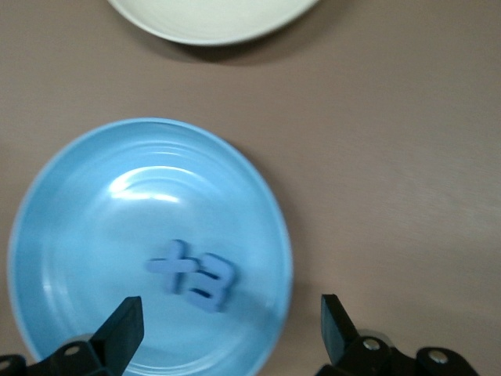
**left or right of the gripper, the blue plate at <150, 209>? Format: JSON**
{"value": "left"}

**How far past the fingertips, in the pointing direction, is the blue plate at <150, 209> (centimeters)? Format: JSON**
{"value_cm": 7.4}

